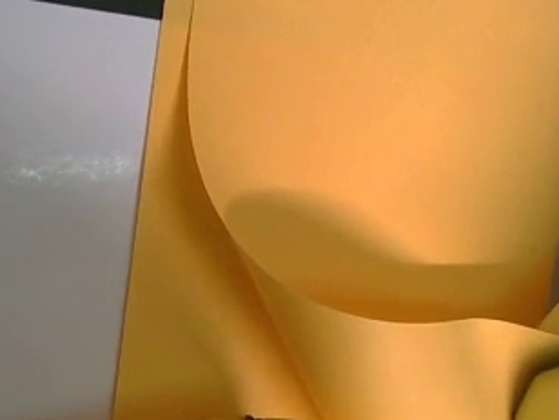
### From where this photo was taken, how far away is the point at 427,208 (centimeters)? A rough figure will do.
12 centimeters

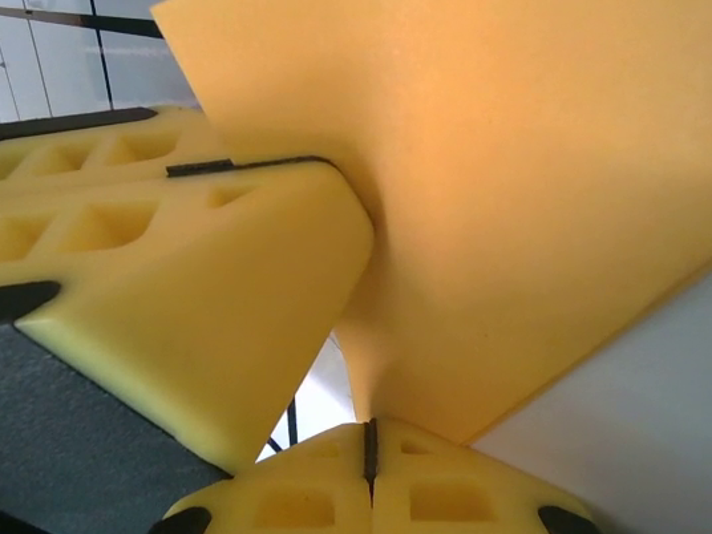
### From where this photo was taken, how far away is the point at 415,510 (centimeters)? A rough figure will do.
7 centimeters

